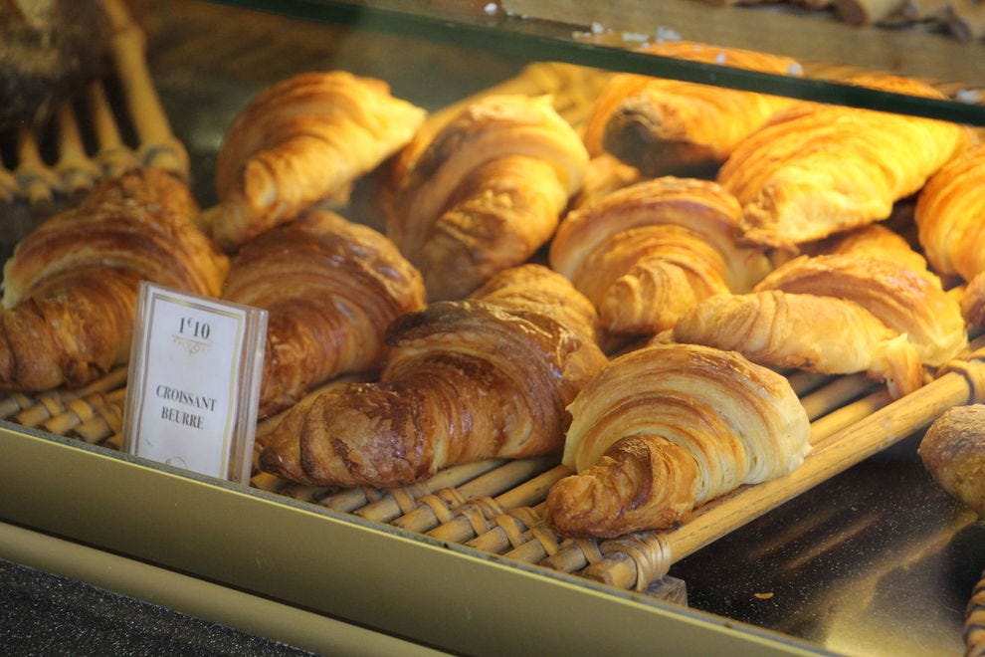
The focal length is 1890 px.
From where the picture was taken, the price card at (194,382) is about 733 millimeters away.
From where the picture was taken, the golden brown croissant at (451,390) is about 726 millimeters away.
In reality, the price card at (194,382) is 52 millimeters wide.
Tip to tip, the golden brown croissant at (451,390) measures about 138 millimeters.
